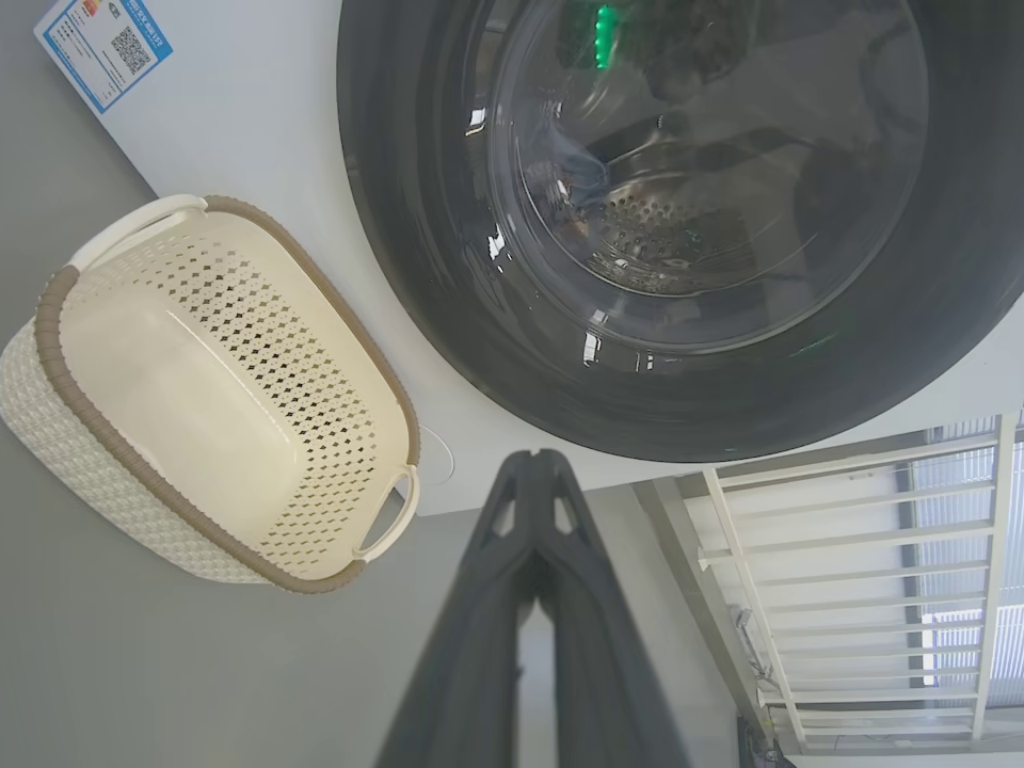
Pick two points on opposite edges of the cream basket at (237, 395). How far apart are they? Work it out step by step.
True span ≈ 23.6 cm
Endpoints: (112, 521), (337, 295)
Apparent span = √((337 − 112)² + (521 − 295)²) = 319 px
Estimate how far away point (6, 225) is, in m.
0.360
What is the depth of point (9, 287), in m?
0.353
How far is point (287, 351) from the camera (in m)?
0.496
